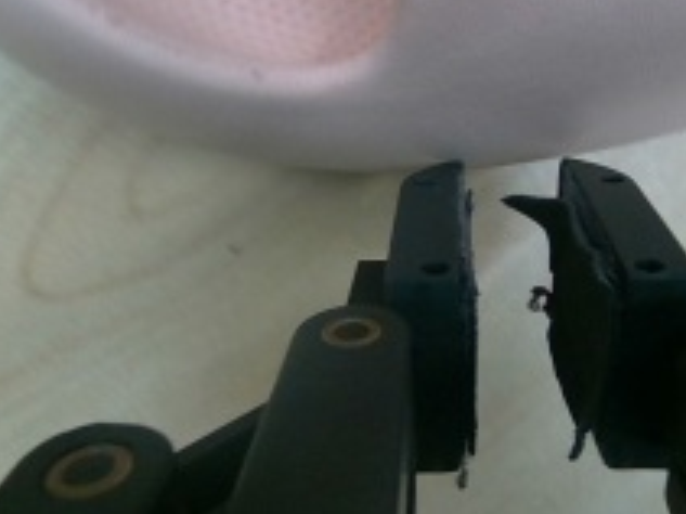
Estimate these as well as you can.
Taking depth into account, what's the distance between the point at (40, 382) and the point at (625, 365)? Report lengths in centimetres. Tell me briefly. The point at (625, 365) lies at a distance from the point at (40, 382) of about 9.9cm.
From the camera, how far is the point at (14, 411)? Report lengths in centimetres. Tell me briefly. From where the picture was taken, the point at (14, 411) is about 13.2cm away.
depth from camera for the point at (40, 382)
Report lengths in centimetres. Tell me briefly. In this image, the depth of the point at (40, 382) is roughly 13.1cm.
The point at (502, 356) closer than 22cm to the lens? yep
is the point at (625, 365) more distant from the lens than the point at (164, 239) nope
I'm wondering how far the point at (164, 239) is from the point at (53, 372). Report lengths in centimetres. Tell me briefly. The straight-line distance between the point at (53, 372) and the point at (164, 239) is 3.0cm.
